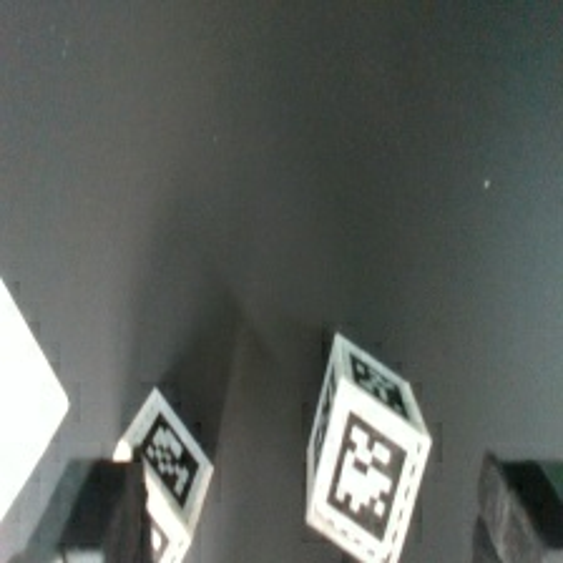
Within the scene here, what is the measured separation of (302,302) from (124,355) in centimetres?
7.4

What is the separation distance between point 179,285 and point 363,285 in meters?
0.072

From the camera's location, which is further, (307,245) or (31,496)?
(31,496)

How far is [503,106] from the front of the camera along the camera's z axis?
14.2 cm

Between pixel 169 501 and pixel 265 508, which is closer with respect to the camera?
pixel 169 501

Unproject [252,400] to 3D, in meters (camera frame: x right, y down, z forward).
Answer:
(-0.013, 0.028, 0.161)

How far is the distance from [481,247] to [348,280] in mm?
49

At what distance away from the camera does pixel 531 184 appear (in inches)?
5.68

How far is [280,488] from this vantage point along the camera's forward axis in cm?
16.4

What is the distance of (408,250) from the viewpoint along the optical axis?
15.0 cm

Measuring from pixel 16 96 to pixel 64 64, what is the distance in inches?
0.85

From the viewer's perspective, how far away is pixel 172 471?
0.146m

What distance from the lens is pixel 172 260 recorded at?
0.515 feet

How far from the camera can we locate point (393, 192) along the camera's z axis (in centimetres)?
14.8

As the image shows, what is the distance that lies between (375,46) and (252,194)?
0.054 meters

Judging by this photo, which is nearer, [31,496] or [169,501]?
[169,501]

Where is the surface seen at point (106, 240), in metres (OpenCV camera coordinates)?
(-0.071, -0.008, 0.158)

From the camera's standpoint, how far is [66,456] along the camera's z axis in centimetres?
17.0

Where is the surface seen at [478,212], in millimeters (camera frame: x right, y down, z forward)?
(71, -13, 147)

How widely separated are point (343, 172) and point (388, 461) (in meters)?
0.060

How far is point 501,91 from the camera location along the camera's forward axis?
0.465ft
